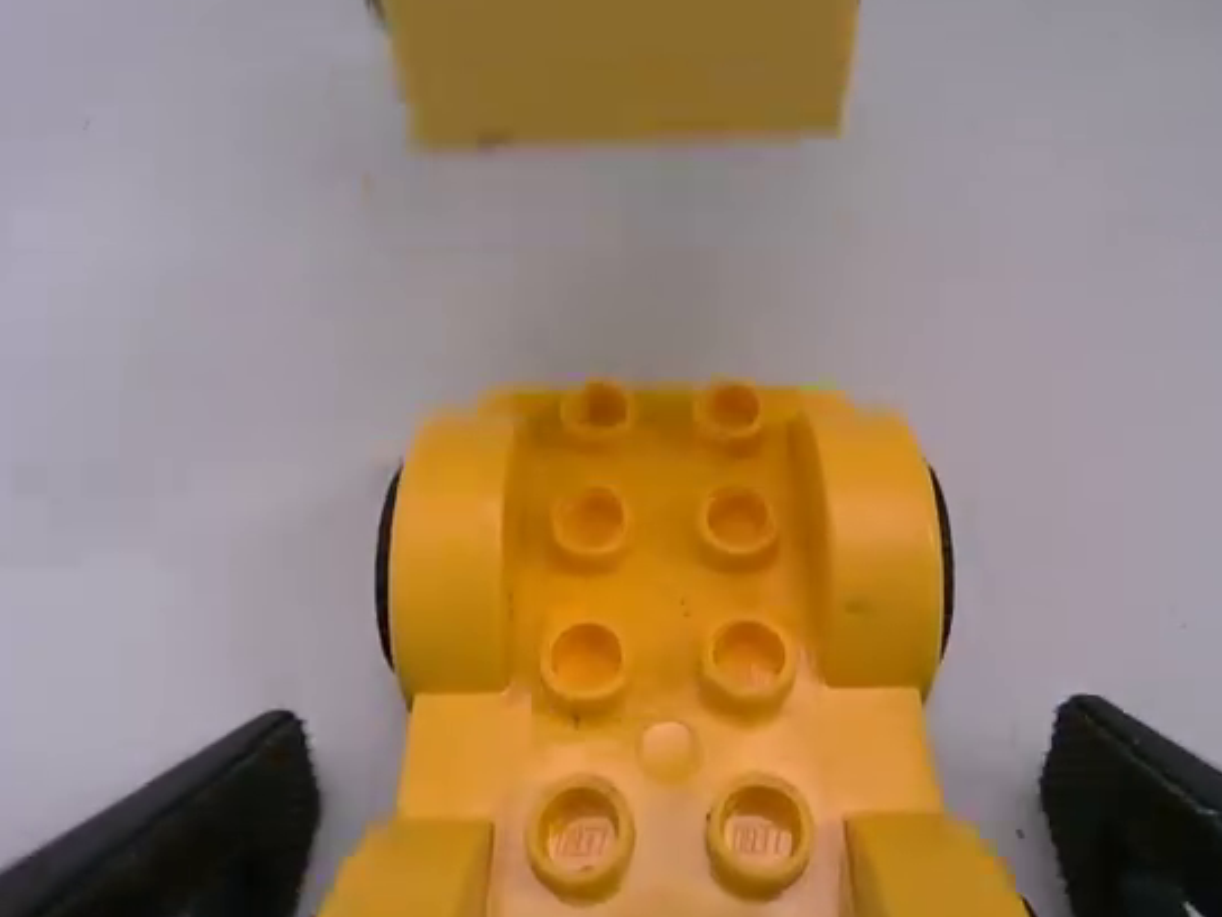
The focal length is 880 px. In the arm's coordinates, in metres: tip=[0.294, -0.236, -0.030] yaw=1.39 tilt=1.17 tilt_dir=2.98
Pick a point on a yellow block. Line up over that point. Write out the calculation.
Yellow block: pixel (559, 12)
Going straight down, the gripper lands at: (680, 752)
Error right in the picture ≈ -0.005 m
Error up in the picture ≈ 0.020 m
Picture right, in the arm's axes = (cos(yaw), sin(yaw)) = (cos(1.39), sin(1.39)) = (0.180, 0.984)
Picture up, in the arm's axes = (-sin(yaw), cos(yaw)) = (-0.984, 0.180)
Move = error right × picture right + error up × picture up = -0.005 × (0.180, 0.984) + 0.020 × (-0.984, 0.180) = (-0.021, -0.001) m
Goal = tip + move = (0.294, -0.236) + (-0.021, -0.001) = (0.273, -0.237) m
Length of the move = √((-0.021)² + (-0.001)²) = 0.021 m
Already lined up (within 0.02 m)? 0.021 ≥ 0.02, so no
